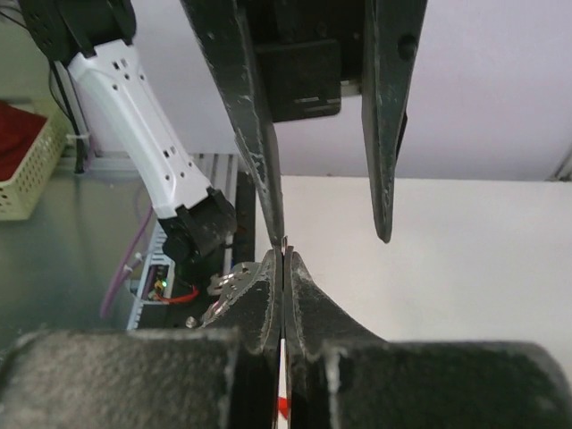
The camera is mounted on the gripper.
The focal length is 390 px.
Q1. Is the camera closer to the point at <360, 323> than to the point at <173, 98>? Return JSON.
A1. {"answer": true}

Q2. Which is at a greater distance from the camera, the point at <176, 119> or the point at <201, 300>? Return JSON.
A2. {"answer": "point at <176, 119>"}

Q3. How far are the point at <212, 223> and the point at <201, 300> from each other (cm)? Return JSON.
A3. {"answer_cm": 12.5}

